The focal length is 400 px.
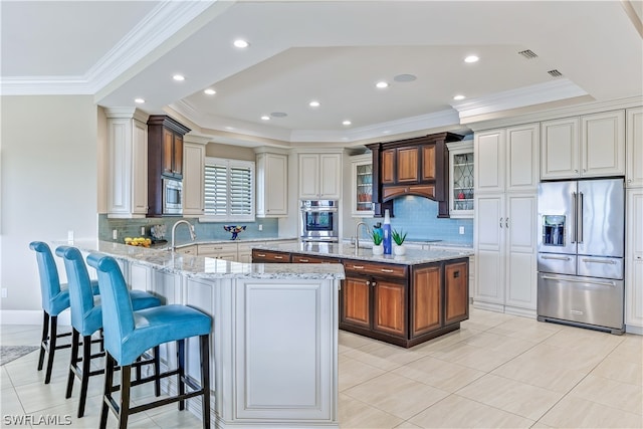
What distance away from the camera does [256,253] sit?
18.1ft

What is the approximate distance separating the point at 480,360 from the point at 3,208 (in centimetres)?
537

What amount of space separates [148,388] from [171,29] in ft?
9.07

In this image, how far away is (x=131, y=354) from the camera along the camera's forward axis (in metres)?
2.17

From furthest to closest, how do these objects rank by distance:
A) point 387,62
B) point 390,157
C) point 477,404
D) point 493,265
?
point 390,157, point 493,265, point 387,62, point 477,404

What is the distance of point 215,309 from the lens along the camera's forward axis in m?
2.46

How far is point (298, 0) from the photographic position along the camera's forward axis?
236 cm

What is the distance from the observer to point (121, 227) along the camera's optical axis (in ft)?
17.2

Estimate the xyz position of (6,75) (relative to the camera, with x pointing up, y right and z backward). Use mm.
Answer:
(1537, -3491, -4449)

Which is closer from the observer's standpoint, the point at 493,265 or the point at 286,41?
the point at 286,41

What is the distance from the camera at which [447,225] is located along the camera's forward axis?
6.71 metres

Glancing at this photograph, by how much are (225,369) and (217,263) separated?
670mm

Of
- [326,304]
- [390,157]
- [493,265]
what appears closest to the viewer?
[326,304]

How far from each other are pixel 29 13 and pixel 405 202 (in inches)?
229

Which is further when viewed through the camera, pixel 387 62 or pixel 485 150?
pixel 485 150

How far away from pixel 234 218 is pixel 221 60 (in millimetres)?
4322

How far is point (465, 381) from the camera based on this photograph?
321 cm

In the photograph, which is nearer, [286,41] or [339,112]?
[286,41]

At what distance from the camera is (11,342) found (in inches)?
160

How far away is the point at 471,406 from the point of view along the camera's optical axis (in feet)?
9.15

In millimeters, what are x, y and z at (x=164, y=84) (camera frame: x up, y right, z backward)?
(1292, -1567, -4000)

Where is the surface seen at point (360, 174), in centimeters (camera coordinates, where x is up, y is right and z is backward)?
(77, 74, -768)

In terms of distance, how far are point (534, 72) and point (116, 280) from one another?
14.7ft
